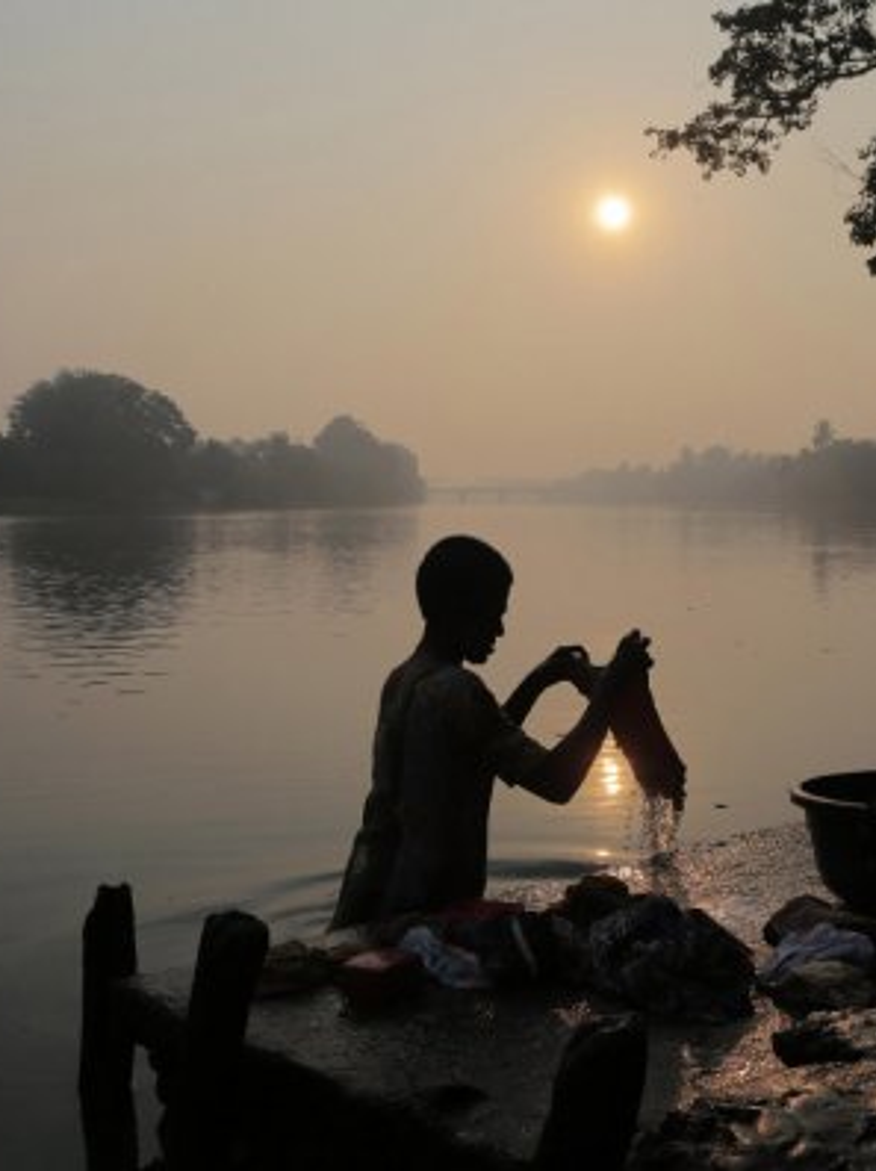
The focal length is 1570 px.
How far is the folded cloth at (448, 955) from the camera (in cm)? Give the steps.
Opposite edges: (401, 936), (486, 986)
Physical size: about 38.3 cm
Size in pixels = sqrt((486 - 401)^2 + (986 - 936)^2) = 99 px
Depth = focal length * physical size / size in pixels = 1570 * 38.3 / 99 = 607.4 cm
